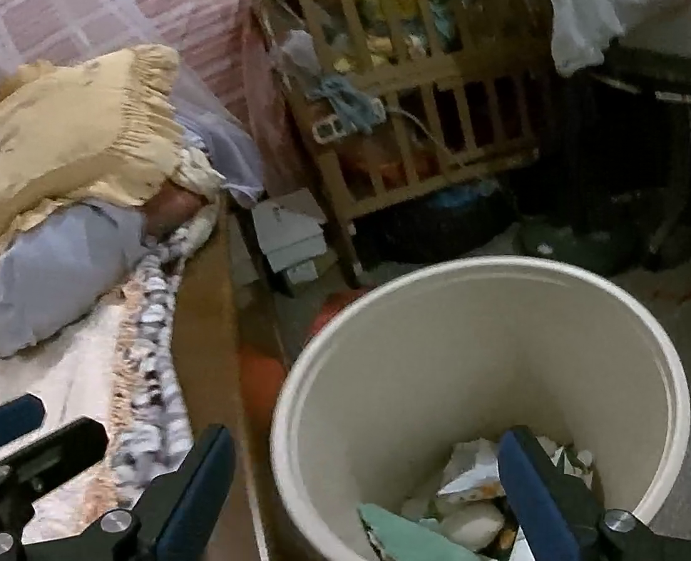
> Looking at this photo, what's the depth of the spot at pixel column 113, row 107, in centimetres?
51.9 cm
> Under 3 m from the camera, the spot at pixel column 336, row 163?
yes
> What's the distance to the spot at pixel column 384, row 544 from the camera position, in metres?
0.316 m
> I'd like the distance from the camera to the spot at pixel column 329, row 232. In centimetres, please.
120.7 cm
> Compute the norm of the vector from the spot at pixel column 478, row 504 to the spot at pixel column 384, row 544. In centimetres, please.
9.7 cm
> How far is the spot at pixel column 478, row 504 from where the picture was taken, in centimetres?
34.9 cm
